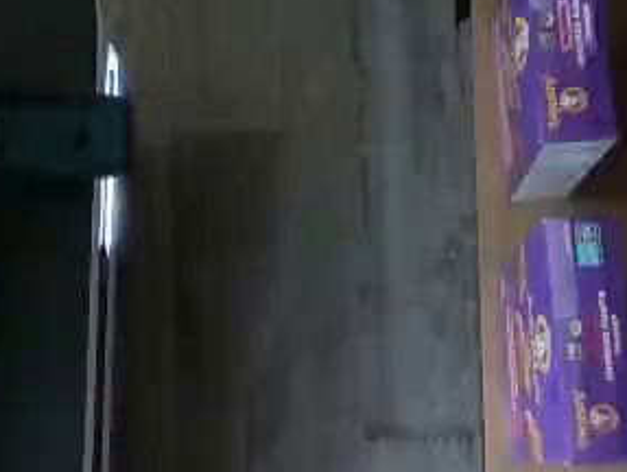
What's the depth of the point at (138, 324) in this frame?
1013 millimeters
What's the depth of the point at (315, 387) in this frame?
1005 millimeters
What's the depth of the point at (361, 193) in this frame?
1014 millimeters
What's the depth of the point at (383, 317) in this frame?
1008 millimeters
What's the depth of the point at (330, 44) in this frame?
1026 millimeters
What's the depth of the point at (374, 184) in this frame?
1013 millimeters
